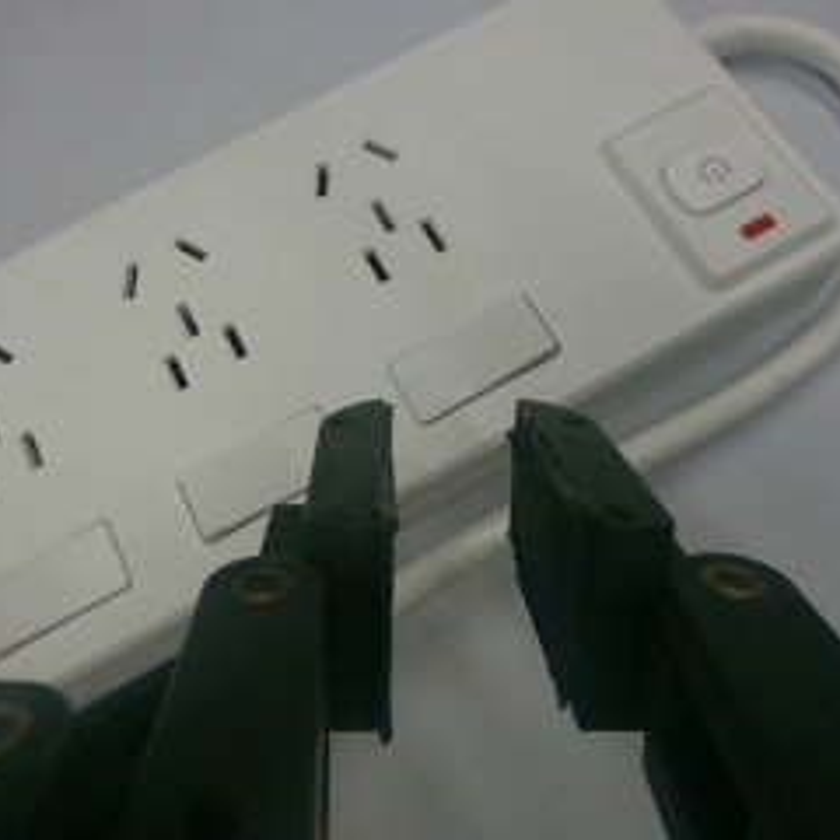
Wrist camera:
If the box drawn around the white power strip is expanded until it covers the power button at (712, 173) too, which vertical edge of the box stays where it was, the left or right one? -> Left.
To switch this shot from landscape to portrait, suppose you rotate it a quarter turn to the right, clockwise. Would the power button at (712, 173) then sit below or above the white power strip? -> Below.
